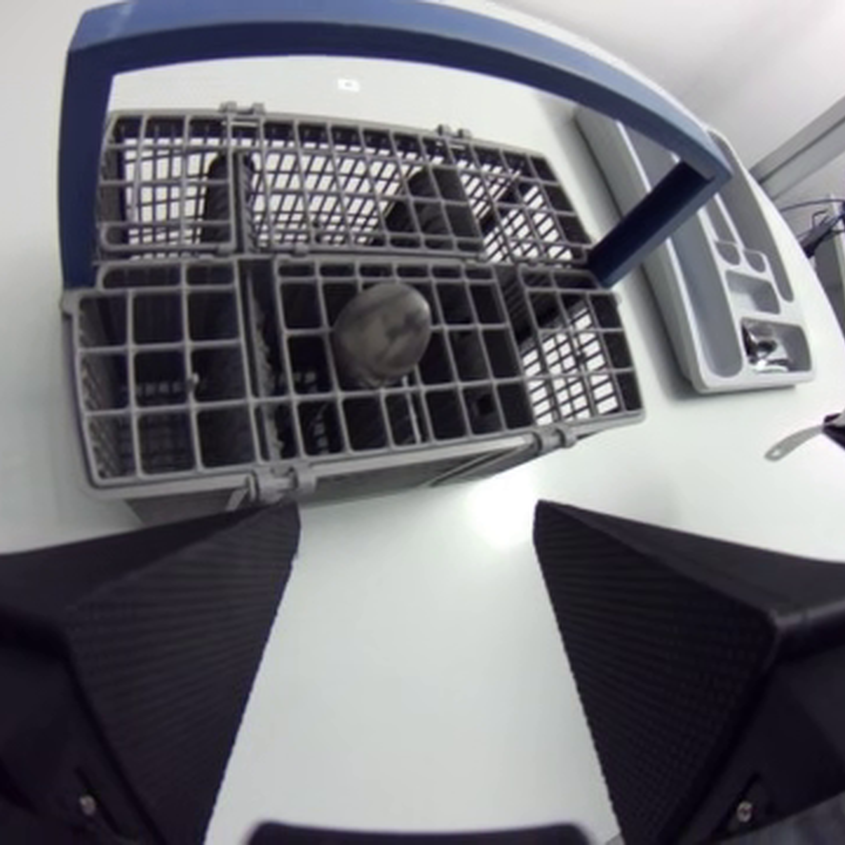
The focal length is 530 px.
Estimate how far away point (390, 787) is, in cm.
22.3
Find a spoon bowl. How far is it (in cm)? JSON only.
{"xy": [388, 329], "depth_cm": 15.5}
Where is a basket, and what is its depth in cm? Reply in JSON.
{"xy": [346, 306], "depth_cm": 16.4}
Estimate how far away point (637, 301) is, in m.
0.441
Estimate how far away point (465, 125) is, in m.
0.436
